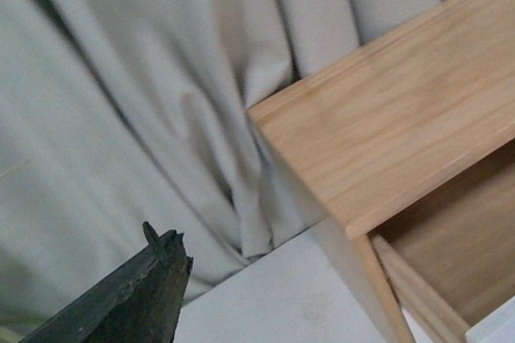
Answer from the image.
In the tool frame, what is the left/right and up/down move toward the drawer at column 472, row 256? 3.9 in to the right and 6.4 in down.
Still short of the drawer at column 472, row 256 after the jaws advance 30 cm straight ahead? No.
